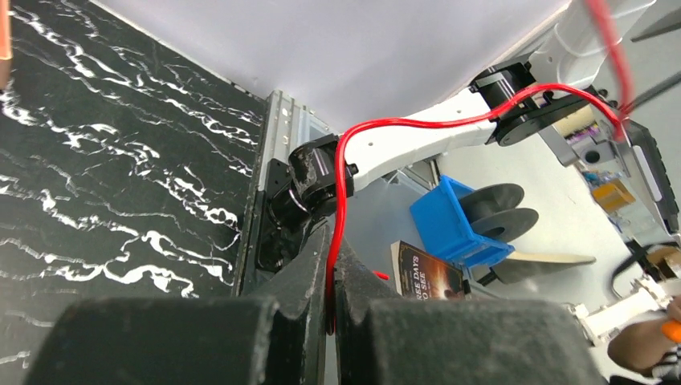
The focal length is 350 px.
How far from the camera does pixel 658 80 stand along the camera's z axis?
217.0cm

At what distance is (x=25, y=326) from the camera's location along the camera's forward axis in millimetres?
274

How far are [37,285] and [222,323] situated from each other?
1.182 ft

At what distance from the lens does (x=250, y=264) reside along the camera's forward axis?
43.7 cm

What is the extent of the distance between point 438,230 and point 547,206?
1.726m

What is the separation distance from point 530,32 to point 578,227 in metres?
1.696

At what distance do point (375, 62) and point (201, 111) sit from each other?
0.329 meters

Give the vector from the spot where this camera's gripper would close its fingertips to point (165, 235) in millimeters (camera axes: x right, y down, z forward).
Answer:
(-188, 27, 240)

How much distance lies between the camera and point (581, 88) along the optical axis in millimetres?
412

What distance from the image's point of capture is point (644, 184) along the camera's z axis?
0.464 meters

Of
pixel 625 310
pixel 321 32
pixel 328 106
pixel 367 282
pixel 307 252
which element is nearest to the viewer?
pixel 367 282

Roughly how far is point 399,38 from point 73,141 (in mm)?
518

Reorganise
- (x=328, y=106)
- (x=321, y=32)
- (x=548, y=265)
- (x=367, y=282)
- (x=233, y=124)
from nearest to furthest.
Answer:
(x=367, y=282) < (x=233, y=124) < (x=321, y=32) < (x=328, y=106) < (x=548, y=265)

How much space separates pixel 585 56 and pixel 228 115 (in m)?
0.483

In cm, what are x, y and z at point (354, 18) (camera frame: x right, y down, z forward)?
(3.4, -30.1, 58.3)

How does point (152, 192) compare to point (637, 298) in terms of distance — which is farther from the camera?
point (637, 298)

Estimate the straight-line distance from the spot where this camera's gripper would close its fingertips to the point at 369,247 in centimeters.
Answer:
49.1

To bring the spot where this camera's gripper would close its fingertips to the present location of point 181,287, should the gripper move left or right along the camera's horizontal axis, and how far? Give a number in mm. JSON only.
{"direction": "left", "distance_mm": 161}

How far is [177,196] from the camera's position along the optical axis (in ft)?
1.395

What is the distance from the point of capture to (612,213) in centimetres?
196.8

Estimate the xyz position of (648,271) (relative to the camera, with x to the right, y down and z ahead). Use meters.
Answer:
(1.551, 0.374, 1.693)

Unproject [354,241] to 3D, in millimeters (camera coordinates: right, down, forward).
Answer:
(36, 80, 613)

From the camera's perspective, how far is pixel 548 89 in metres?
0.409

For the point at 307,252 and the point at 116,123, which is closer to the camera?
the point at 307,252

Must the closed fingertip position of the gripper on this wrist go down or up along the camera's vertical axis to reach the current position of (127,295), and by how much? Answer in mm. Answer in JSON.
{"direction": "down", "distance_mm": 79}

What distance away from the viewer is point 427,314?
0.033 m

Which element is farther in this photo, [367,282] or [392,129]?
[392,129]
